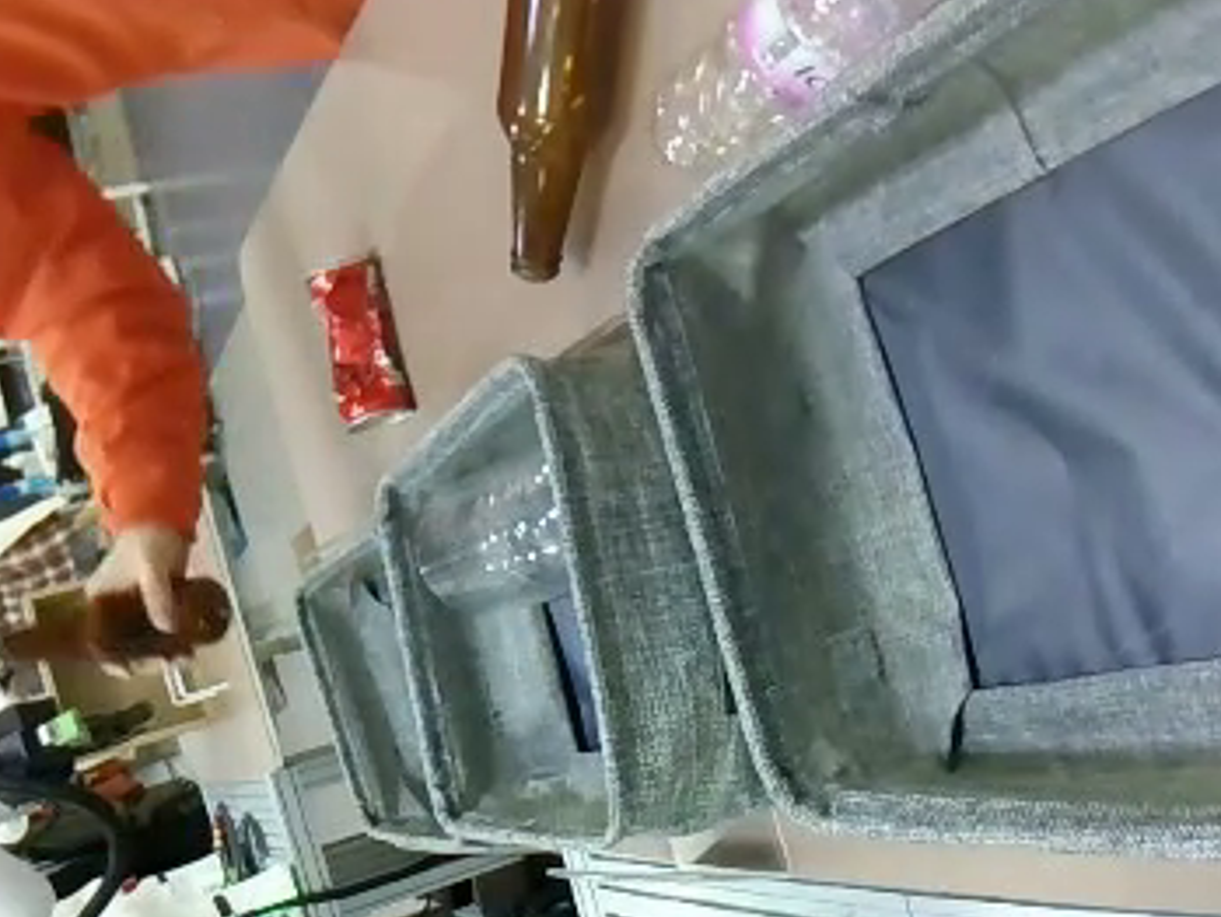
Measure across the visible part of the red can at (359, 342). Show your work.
Real span ≈ 11.8 cm
Edge pixels: (340, 267), (380, 419)
Apparent span = √((380 − 340)² + (419 − 267)²) = 157 px
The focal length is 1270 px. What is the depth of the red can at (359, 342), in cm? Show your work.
Distance from the camera = focal length × real span / apparent span = 1270 × 11.8 / 157 = 95.5 cm
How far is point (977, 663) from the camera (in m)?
0.445
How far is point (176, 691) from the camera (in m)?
2.723
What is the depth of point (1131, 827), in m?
0.298
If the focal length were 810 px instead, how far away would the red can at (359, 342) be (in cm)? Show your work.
Distance from the camera = focal length × real span / apparent span = 810 × 11.8 / 157 = 60.9 cm
